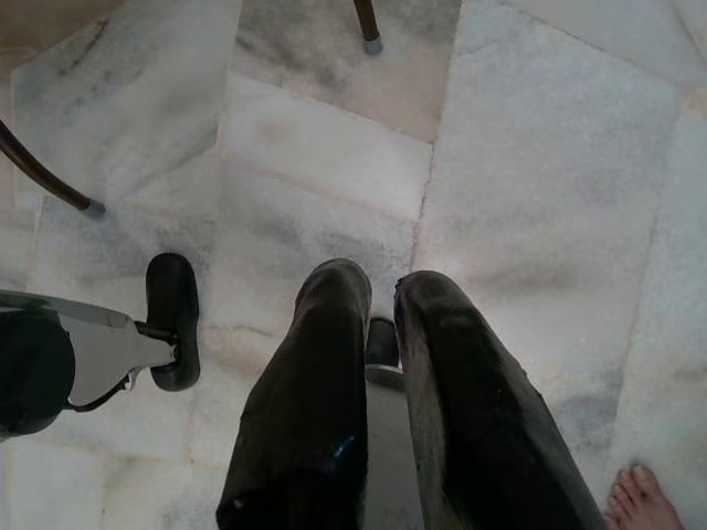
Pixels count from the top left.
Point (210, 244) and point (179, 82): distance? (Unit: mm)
Roughly 240 mm.
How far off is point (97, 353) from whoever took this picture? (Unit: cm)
Roughly 39.7 cm.
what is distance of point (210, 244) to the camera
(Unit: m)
Roughly 0.646 m.
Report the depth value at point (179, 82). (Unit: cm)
Roughly 64.2 cm.
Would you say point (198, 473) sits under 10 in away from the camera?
No.
